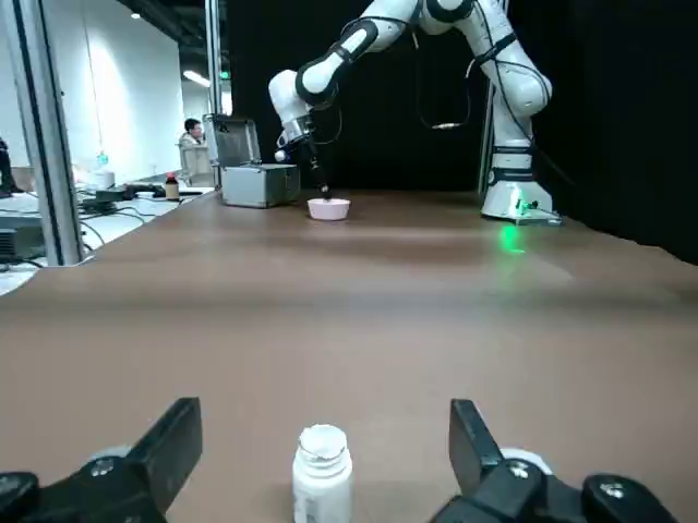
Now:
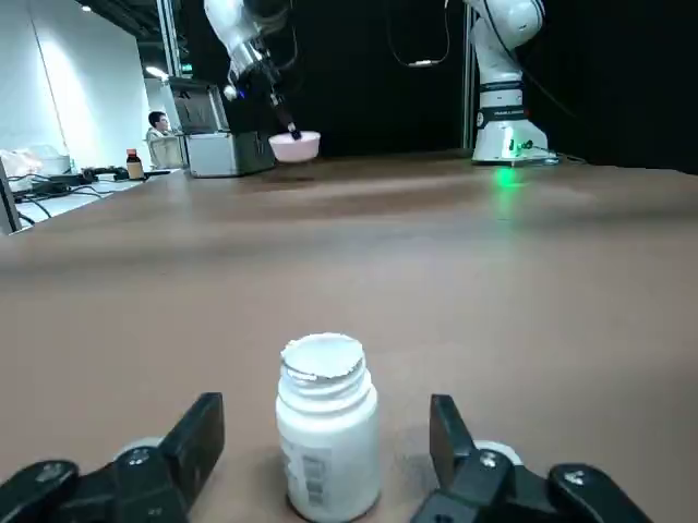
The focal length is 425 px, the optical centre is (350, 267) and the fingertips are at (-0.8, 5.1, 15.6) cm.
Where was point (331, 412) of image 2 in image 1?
[324, 476]
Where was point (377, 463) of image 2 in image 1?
[349, 507]
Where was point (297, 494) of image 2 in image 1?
[299, 520]
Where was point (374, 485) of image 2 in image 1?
[346, 519]
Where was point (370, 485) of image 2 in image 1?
[344, 519]
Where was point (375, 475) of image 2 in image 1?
[347, 514]
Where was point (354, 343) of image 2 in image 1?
[341, 434]
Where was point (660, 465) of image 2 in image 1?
out of view
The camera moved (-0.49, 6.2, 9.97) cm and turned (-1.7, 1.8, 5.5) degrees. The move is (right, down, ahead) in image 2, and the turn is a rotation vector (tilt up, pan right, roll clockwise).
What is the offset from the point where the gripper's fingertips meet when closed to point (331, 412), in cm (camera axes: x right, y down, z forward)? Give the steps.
Match in image 1: (324, 476)
Lens distortion: too large to triangulate
Estimated depth: about 12.4 cm
Right of the camera = (x - centre x) * depth / focal length = (331 - 350) * 12.4 / 425 = -0.6 cm
Down from the camera = (y - centre y) * depth / focal length = (412 - 267) * 12.4 / 425 = 4.2 cm
Offset = (right, down, depth) - fingertips = (-0.6, 4.2, 12.4) - (-0.8, 5.1, 15.6) = (0.2, -0.9, -3.2) cm
Between the fingers? maybe
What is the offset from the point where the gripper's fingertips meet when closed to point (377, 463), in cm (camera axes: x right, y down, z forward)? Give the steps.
Match in image 1: (349, 507)
Lens distortion: small, but the point shifts too little to triangulate reliably
Estimated depth: about 14.1 cm
Right of the camera = (x - centre x) * depth / focal length = (377 - 350) * 14.1 / 425 = 0.9 cm
Down from the camera = (y - centre y) * depth / focal length = (463 - 267) * 14.1 / 425 = 6.5 cm
Offset = (right, down, depth) - fingertips = (0.9, 6.5, 14.1) - (-0.8, 5.1, 15.6) = (1.7, 1.4, -1.5) cm
Between the fingers? maybe
